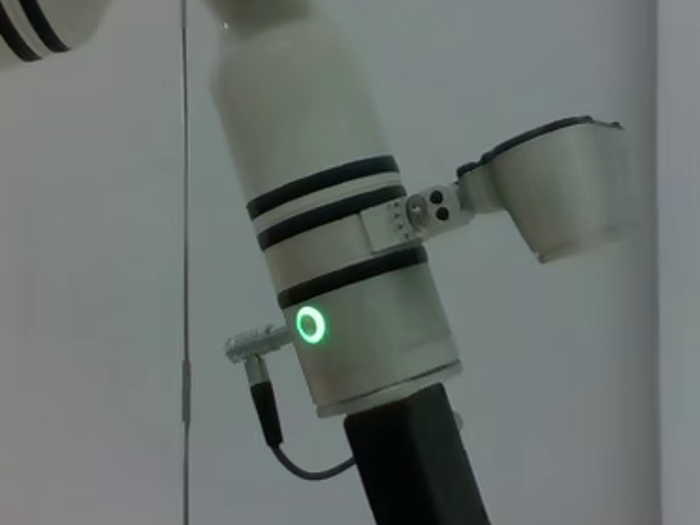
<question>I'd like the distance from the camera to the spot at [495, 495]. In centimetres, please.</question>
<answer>About 85.9 centimetres.</answer>
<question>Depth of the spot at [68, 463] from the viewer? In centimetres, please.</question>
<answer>About 78.2 centimetres.</answer>
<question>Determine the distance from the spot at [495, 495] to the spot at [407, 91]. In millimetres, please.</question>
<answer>311 millimetres</answer>
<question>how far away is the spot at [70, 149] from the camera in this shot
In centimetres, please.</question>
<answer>Maybe 78.3 centimetres.</answer>
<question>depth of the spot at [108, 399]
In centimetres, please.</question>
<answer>The camera is 78.9 centimetres from the spot at [108, 399].</answer>
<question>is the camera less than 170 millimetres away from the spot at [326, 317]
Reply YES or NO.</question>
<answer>NO</answer>
